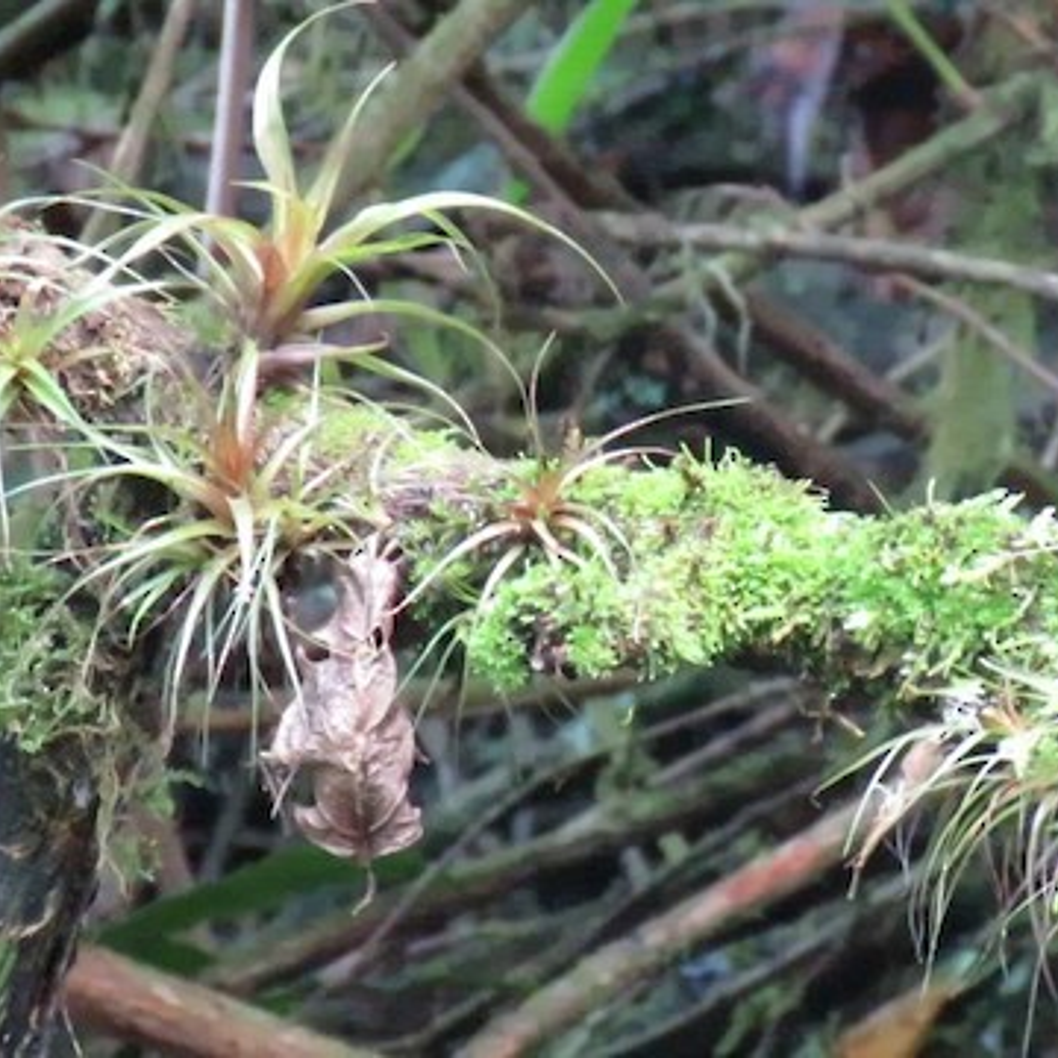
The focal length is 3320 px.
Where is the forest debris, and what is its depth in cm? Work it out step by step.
Pixel: (351, 721)
Opposite edges: (345, 856), (365, 545)
Size in pixels = √((365 - 345)² + (856 - 545)²) = 312 px
Actual size ≈ 10.8 cm
Depth = focal length · actual size / size in pixels = 3320 · 10.8 / 312 = 114.9 cm
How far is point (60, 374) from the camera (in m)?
1.21
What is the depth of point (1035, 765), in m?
1.12
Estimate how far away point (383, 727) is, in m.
1.15
